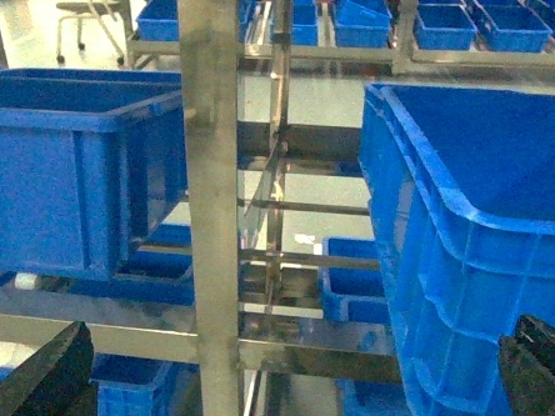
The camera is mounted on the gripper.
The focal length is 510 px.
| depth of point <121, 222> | 52.0 centimeters |
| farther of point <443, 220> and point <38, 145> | point <38, 145> |
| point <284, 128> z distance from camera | 111.5 centimeters |
